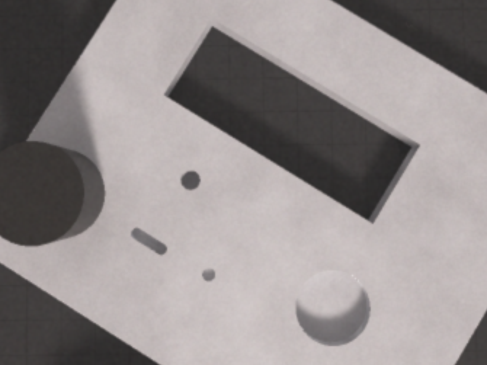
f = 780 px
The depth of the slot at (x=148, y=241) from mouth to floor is 6 mm.
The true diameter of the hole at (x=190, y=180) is 9 mm.
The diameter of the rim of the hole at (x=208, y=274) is 6 mm.
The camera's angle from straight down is 1 degree.
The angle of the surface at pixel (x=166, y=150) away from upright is 90 degrees.
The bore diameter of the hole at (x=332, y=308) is 33 mm.
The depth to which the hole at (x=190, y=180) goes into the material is 11 mm.
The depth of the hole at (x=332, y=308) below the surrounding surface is 10 mm.
